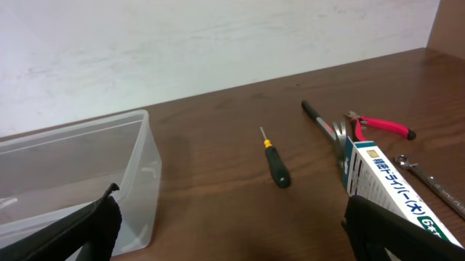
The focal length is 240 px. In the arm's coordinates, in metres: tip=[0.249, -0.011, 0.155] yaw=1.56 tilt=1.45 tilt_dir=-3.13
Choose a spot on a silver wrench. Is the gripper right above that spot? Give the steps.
Silver wrench: pixel (401, 159)
Spot straight below the gripper: below the image
Error right in the image ≈ 0.194 m
Error up in the image ≈ 0.180 m
Image right, in the arm's axes = (cos(yaw), sin(yaw)) = (cos(1.56), sin(1.56)) = (0.011, 1.000)
Image up, in the arm's axes = (-sin(yaw), cos(yaw)) = (-1.000, 0.011)
Move = error right × image right + error up × image up = 0.194 × (0.011, 1.000) + 0.180 × (-1.000, 0.011) = (-0.178, 0.196) m
New position = tip + move = (0.249, -0.011) + (-0.178, 0.196) = (0.071, 0.185) m
Distance to move = √((-0.178)² + 0.196²) = 0.265 m
Lined up (within 0.02 m)? 0.265 ≥ 0.02, so no
